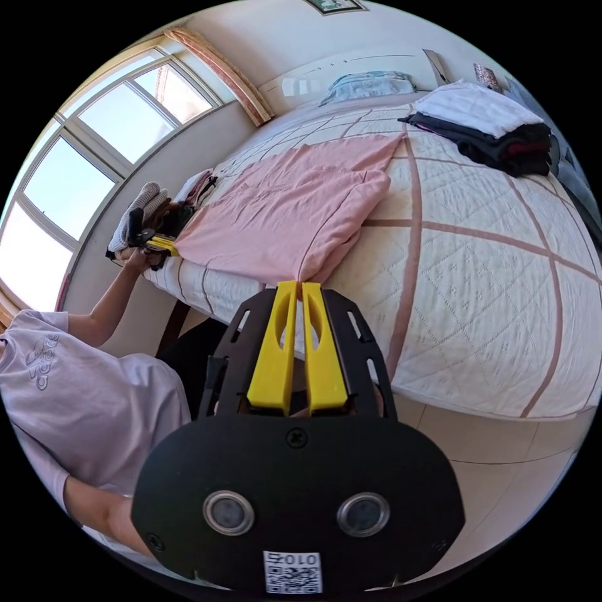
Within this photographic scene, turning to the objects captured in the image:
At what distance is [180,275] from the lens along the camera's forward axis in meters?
0.388

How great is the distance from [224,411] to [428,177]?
0.307 meters

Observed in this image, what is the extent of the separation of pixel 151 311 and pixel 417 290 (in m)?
1.478

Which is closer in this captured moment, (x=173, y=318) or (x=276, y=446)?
(x=276, y=446)

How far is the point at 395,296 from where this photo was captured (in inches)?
5.52

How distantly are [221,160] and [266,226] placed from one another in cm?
128.7

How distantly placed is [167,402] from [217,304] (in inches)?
8.41

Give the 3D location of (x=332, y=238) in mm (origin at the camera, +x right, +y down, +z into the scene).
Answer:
(33, -68, 165)

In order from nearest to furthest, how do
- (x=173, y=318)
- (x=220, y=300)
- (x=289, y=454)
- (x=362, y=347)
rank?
(x=289, y=454)
(x=362, y=347)
(x=220, y=300)
(x=173, y=318)

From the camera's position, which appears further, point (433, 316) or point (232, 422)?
point (433, 316)

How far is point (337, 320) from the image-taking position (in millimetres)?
90

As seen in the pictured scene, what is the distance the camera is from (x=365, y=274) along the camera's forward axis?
160mm

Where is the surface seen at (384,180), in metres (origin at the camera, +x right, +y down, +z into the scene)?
(0.100, -0.149, 0.161)

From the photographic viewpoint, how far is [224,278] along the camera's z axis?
10.52 inches

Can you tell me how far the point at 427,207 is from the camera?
143 millimetres

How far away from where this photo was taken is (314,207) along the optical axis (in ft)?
0.710

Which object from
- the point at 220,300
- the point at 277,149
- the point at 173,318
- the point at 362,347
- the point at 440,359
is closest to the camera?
the point at 362,347

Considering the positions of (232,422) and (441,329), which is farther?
(441,329)

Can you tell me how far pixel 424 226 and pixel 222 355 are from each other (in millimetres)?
203

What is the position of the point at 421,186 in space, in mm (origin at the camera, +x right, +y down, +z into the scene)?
(154, -150, 156)

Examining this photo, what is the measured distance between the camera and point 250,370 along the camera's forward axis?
0.225 ft

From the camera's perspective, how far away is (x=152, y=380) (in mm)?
259

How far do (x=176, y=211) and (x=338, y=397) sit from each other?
0.743 meters
